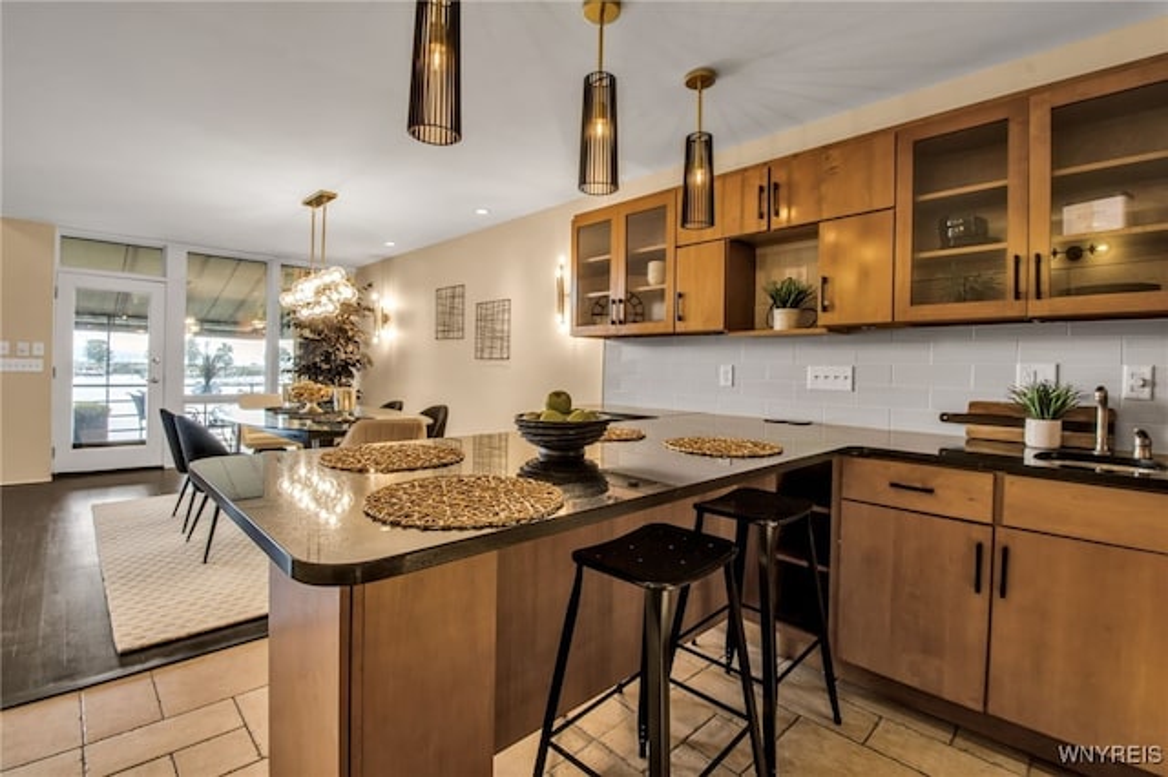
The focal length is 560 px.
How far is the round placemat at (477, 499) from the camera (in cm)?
103.6
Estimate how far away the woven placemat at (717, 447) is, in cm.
177.1
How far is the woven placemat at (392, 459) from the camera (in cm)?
149.1
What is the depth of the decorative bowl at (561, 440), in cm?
142.7
